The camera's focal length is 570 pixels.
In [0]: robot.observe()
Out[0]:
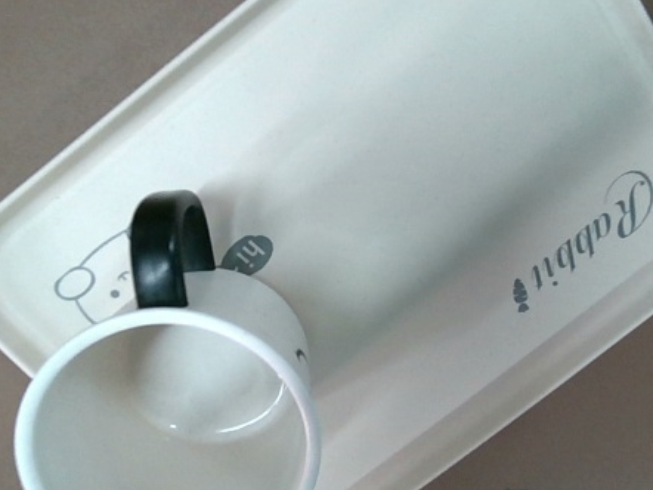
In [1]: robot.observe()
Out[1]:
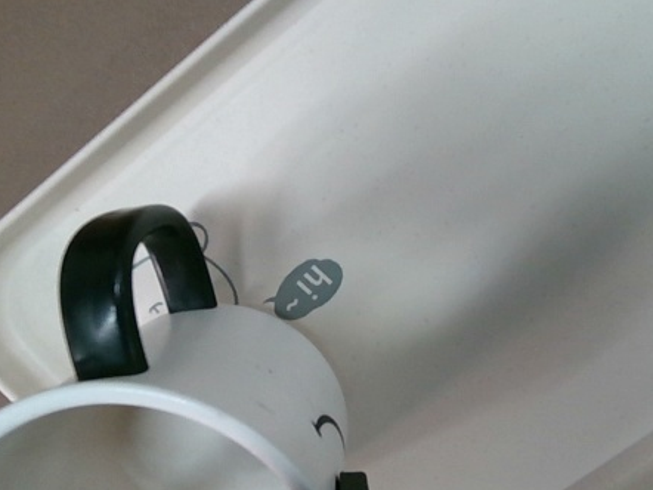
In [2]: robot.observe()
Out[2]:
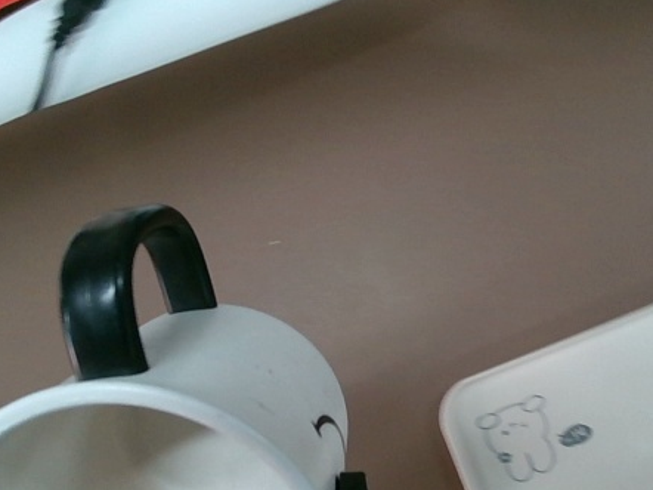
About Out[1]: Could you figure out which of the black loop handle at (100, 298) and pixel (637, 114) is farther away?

Pixel (637, 114).

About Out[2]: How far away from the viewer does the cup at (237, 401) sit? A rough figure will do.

~5 in.

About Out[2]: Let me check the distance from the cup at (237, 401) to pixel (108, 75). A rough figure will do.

~20 in.

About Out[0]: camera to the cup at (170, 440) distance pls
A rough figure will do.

~10 in.

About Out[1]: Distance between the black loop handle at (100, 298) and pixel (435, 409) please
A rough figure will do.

~5 in.

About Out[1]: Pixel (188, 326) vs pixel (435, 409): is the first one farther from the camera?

No.

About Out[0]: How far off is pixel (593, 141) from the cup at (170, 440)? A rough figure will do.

~9 in.

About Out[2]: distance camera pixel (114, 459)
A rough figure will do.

~7 in.

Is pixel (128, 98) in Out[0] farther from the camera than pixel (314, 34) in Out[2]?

No.

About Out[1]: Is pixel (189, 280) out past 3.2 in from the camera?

Yes.

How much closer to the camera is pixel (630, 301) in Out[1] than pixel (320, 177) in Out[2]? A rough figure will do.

13 in.

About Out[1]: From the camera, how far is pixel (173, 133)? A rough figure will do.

~8 in.

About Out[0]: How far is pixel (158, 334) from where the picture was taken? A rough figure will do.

~10 in.

